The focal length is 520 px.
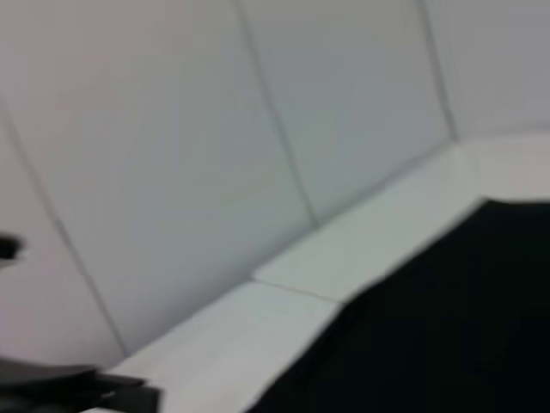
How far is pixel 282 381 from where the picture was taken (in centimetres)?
53.6

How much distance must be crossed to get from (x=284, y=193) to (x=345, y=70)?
25.9cm

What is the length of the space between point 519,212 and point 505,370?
32.3cm

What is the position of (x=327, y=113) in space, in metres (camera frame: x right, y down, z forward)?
(0.088, -0.175, 0.963)

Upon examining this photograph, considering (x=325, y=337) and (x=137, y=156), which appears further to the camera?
(x=137, y=156)

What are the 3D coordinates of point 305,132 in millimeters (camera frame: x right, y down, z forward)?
(45, -136, 945)

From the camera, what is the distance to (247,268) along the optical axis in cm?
91.3

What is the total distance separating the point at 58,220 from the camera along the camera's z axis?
2.453 feet

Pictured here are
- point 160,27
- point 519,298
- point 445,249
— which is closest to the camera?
point 519,298

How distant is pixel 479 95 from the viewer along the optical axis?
1051mm

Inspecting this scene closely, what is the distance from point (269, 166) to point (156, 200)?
0.684ft

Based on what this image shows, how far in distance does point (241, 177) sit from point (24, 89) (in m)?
0.348

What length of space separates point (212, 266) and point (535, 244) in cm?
49.3

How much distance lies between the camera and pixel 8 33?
0.690 metres

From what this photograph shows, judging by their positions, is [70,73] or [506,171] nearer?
[70,73]

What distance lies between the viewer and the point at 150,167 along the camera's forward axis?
80.7 cm

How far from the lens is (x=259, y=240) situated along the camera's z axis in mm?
921

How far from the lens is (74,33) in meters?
0.732

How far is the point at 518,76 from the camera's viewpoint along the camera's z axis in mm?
976

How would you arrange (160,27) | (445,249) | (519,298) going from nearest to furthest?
(519,298), (445,249), (160,27)

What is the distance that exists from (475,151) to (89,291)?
75.3 cm

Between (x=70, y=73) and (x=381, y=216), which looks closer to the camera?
(x=70, y=73)

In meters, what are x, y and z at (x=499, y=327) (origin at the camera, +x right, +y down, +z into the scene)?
(0.205, 0.112, 0.492)
